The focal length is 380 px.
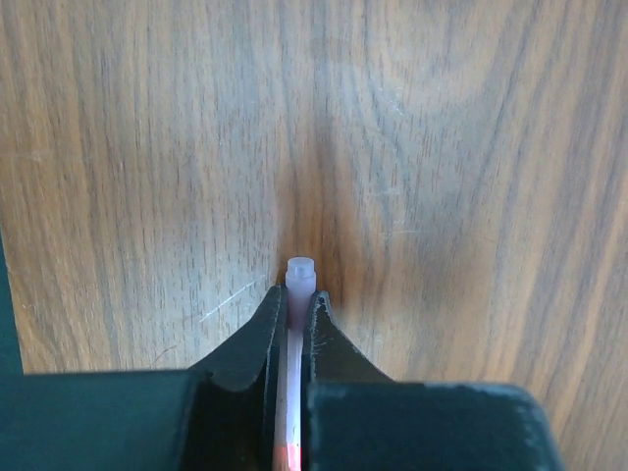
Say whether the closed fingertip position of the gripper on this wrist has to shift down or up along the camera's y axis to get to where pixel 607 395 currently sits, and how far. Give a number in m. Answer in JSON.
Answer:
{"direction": "down", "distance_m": 0.043}

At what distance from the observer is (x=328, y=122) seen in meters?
0.135

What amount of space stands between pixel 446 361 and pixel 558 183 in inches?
3.24

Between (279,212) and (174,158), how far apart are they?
43 mm

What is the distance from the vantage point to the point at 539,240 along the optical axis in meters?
0.146

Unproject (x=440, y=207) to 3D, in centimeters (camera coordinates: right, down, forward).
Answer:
(4.5, -1.2, 14.3)

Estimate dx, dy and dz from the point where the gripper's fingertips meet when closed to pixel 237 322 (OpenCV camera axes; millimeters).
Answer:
(-25, 10, 7)

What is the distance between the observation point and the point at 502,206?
0.143m

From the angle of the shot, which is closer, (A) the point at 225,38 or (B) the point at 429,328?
(A) the point at 225,38

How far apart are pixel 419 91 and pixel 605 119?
68mm

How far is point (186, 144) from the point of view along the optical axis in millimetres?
138

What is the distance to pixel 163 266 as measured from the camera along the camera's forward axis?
0.149m

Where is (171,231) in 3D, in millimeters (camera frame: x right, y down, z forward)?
(-57, -3, 146)

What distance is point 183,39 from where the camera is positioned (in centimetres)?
12.9

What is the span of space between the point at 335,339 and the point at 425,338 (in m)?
0.074

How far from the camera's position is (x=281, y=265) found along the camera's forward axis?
14.9 centimetres

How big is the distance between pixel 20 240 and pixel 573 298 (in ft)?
0.722

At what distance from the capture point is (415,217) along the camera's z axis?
0.144m

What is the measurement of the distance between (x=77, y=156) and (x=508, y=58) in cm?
15.7

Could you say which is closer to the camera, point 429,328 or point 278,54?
point 278,54

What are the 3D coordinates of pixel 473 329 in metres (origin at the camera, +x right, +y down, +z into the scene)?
(0.063, 0.037, 0.155)

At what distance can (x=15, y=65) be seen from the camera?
0.131 metres

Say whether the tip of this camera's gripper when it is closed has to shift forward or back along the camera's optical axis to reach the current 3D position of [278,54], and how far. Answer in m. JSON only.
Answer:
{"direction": "back", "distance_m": 0.018}

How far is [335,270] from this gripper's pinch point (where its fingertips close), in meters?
0.018

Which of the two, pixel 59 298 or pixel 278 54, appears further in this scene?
pixel 59 298
